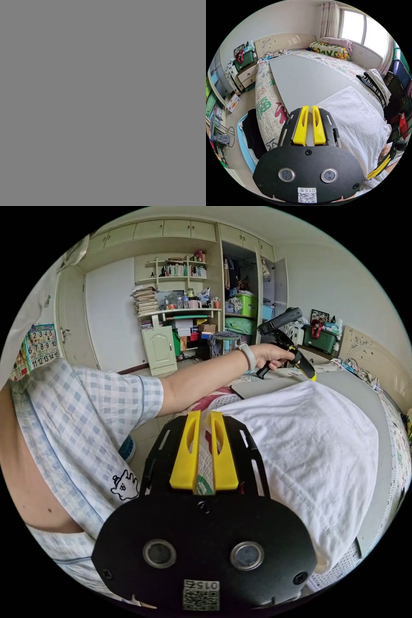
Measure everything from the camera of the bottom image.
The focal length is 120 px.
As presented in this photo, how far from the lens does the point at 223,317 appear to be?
66.07 inches

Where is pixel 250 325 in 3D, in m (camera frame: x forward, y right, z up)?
(1.927, 0.865, 1.775)

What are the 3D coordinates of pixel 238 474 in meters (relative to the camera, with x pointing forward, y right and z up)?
(0.064, 0.018, -0.034)

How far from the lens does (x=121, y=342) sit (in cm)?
178.5

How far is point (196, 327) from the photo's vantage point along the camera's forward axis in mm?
2021

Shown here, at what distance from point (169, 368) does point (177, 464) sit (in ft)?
7.333

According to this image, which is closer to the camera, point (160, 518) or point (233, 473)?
point (160, 518)

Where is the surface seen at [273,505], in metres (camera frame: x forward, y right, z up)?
(0.042, 0.031, -0.043)

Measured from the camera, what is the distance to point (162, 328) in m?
1.530

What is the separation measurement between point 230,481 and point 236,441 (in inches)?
1.25

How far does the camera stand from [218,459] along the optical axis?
2.81 inches

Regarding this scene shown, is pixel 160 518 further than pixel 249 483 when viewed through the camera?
No

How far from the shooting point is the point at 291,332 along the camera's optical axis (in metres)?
1.390

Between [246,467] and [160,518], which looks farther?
[246,467]

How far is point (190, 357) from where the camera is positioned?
254.0cm

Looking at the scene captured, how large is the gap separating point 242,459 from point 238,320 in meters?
2.613

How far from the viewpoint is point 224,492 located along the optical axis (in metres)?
0.058

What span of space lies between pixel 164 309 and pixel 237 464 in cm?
232.6

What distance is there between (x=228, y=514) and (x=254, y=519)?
12 millimetres

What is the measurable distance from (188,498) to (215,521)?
0.016 m

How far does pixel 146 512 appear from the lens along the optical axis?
0.130 feet
